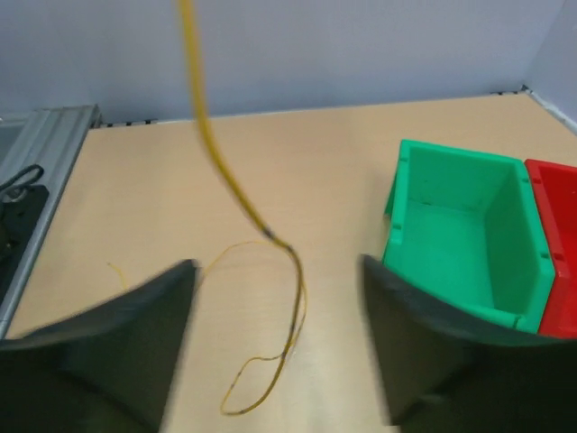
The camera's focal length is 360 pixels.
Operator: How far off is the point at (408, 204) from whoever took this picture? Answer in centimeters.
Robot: 40.9 centimeters
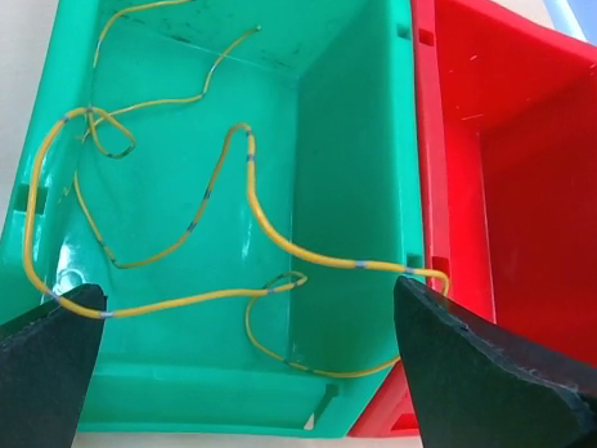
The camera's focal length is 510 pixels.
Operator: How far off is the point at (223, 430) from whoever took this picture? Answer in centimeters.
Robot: 17.9 centimeters
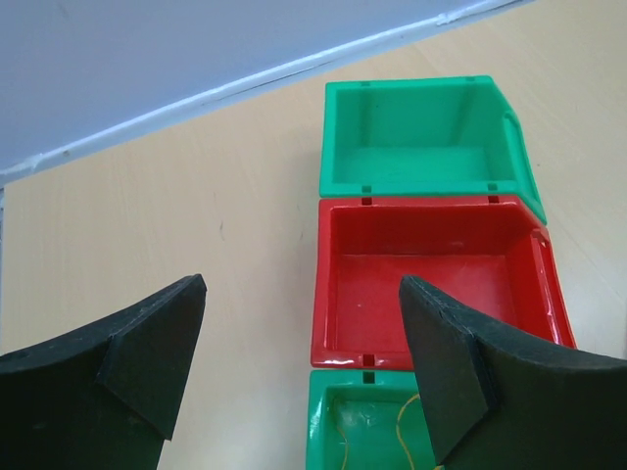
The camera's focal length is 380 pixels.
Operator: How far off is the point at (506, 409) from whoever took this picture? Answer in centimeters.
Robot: 7.0 centimeters
